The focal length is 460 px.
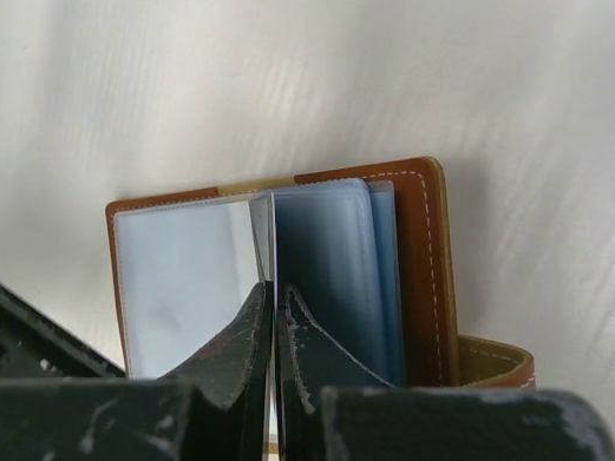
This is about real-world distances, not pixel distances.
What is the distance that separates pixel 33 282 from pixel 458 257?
20.9cm

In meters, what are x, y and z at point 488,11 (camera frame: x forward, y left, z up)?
(0.130, -0.050, 0.061)

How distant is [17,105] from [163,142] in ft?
0.316

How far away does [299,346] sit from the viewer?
0.093 metres

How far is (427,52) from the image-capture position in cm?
13.8

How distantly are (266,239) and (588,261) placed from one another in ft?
0.324

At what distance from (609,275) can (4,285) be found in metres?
0.276

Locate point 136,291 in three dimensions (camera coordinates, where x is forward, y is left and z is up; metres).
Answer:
(0.195, 0.073, -0.026)

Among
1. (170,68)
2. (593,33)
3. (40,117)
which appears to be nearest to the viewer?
(593,33)

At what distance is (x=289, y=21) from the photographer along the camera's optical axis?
0.156m

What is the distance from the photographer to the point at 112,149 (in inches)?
7.77

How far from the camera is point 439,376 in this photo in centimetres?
13.5

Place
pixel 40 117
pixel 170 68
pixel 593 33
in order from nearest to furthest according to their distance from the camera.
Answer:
pixel 593 33
pixel 170 68
pixel 40 117

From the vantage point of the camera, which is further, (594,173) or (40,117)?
(40,117)

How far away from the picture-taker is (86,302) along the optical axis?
217mm

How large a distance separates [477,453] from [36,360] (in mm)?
263

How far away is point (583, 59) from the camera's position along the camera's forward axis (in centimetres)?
12.3

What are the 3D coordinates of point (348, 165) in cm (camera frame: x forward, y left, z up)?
(15.3, -1.3, 2.1)

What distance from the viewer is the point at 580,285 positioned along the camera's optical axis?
13.0cm

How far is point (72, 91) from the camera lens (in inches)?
8.01

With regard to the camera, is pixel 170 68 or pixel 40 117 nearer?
pixel 170 68

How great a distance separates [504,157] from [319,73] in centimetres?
6.4

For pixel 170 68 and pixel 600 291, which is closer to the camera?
pixel 600 291
